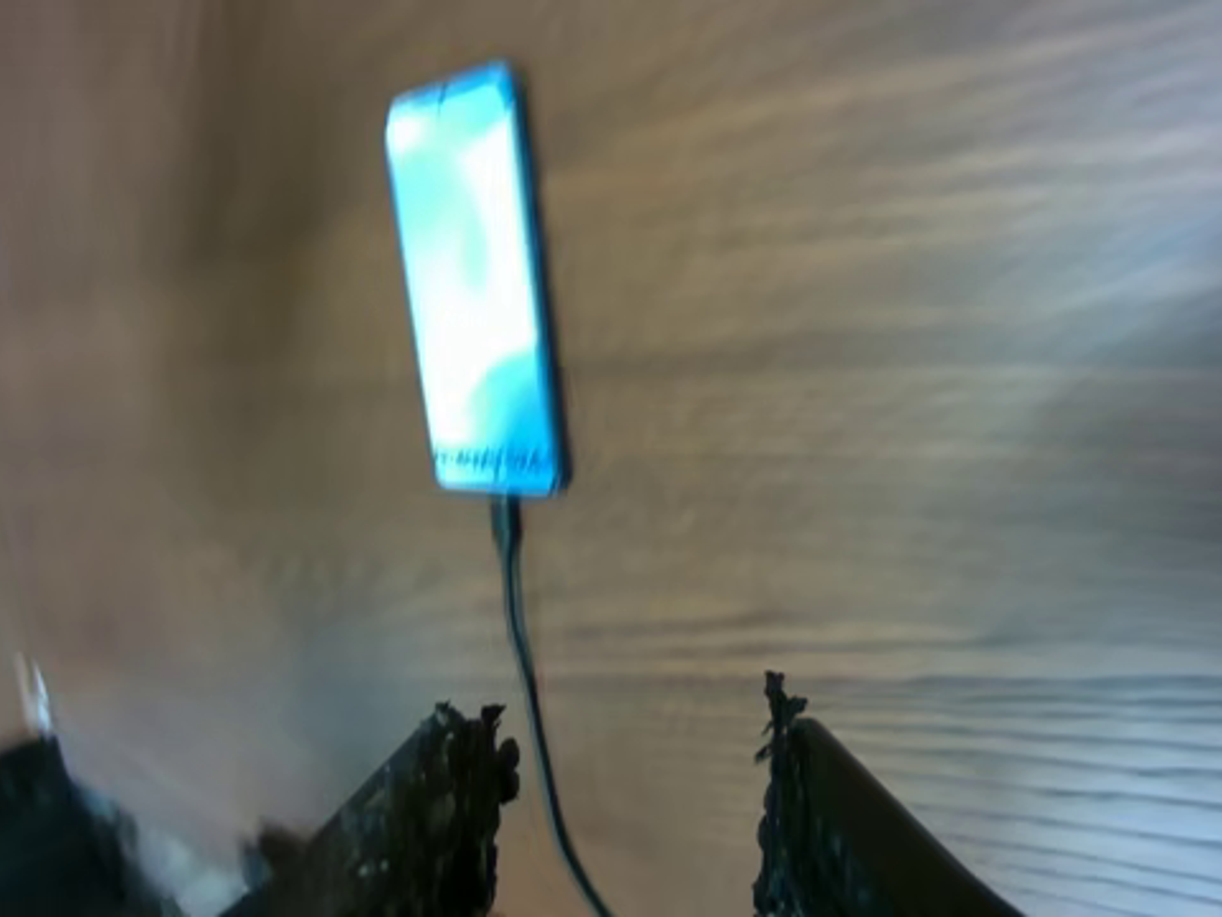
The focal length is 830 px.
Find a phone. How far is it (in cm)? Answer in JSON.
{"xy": [454, 136], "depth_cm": 31.5}
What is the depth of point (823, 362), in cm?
25.4
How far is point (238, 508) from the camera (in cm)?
49.3
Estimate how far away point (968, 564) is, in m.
0.240
